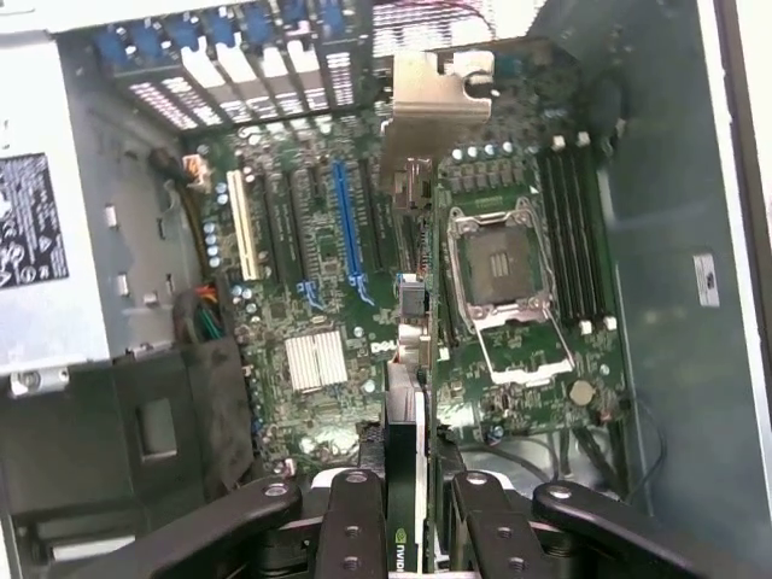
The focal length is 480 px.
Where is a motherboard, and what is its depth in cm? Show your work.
Position in the image: (315, 253)
Opposite edges: (221, 294), (601, 223)
Size in the image = sqrt((601 - 221)^2 + (294 - 223)^2) = 387 px
Real size: about 31.1 cm
Depth = focal length * real size / size in the image = 480 * 31.1 / 387 = 38.6 cm
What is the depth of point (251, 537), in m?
0.09
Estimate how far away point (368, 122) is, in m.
0.38
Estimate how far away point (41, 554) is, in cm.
24.9
